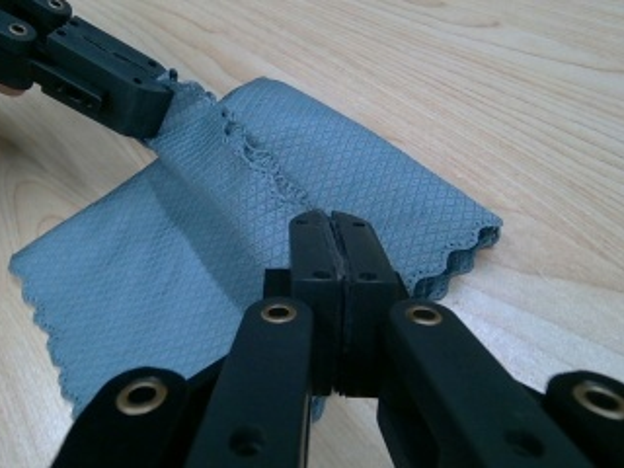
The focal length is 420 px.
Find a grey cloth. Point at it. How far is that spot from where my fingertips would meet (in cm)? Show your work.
Where the fingertips would meet: pixel (324, 266), depth: about 11.2 cm
Grey cloth: pixel (141, 275), depth: about 14.5 cm
Ahead = object depth - fingertip depth = 14.5 - 11.2 = 3.3 cm
Right of the fingertips: about -6.0 cm
Down from the fingertips: about 0.6 cm
Distance = sqrt(ahead^2 + right^2 + down^2) = sqrt(3.3^2 + (-6.0)^2 + 0.6^2) = 6.9 cm
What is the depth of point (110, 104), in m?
0.141
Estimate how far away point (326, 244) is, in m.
0.089
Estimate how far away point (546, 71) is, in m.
0.187
